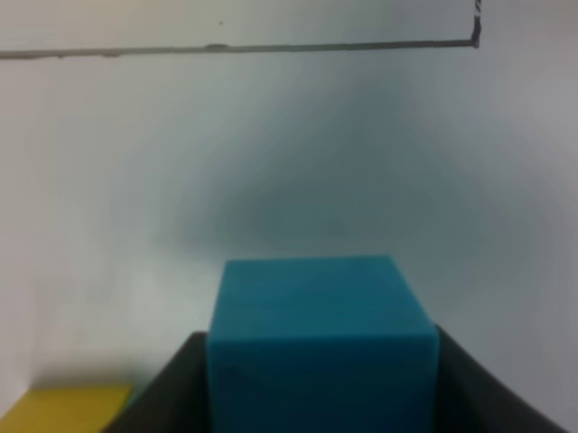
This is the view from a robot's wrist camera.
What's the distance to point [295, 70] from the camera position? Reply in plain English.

It's roughly 20cm from the lens.

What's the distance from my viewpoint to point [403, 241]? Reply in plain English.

About 20cm from the camera.

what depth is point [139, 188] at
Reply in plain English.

20cm or so.

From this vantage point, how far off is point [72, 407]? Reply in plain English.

About 20cm.

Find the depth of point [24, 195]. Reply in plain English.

Point [24, 195] sits about 21cm away.

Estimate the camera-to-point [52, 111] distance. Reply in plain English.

It's 20cm away.

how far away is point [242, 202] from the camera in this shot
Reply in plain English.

It's roughly 20cm from the lens.

